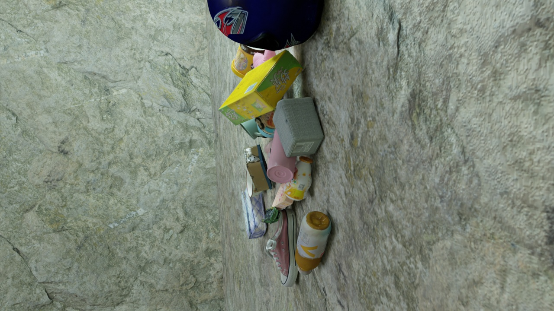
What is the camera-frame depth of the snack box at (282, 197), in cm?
112.7
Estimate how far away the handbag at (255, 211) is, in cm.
158.8
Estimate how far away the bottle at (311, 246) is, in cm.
94.2
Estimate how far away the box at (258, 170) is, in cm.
134.8
